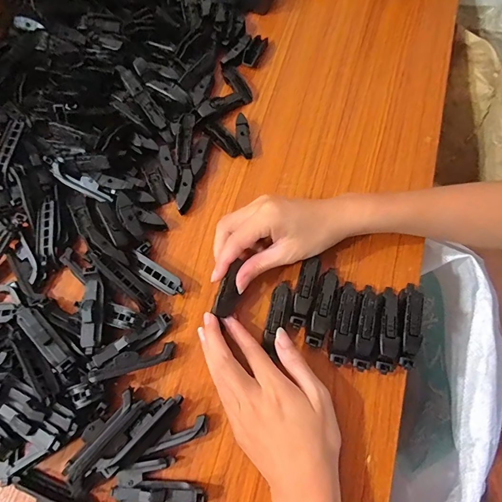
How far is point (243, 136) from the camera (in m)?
0.383
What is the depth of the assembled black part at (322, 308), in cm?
32.0
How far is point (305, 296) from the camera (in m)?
0.316
